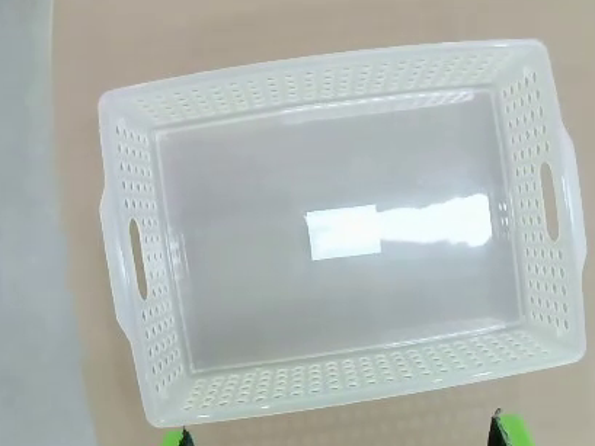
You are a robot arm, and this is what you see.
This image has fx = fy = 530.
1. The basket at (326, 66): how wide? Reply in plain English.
I'd say 0.21 m.
